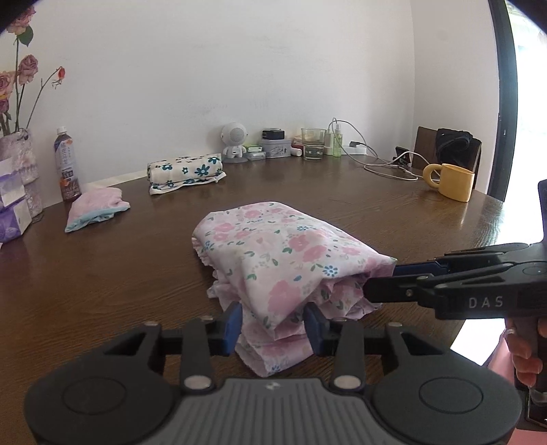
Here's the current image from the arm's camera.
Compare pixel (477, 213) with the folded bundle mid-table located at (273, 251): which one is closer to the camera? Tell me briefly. The folded bundle mid-table located at (273, 251), it seems.
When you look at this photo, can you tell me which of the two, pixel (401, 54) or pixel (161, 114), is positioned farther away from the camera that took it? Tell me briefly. Pixel (401, 54) is deeper.
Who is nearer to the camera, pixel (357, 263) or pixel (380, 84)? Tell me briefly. Pixel (357, 263), by the look of it.
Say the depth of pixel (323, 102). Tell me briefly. That's 0.939 m.
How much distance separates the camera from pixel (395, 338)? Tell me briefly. Pixel (395, 338) sits about 0.083 m away.
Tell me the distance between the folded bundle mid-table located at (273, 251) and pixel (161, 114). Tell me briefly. It comes to 0.699 m.
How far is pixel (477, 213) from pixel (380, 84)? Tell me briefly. I'd say 1.020 m.
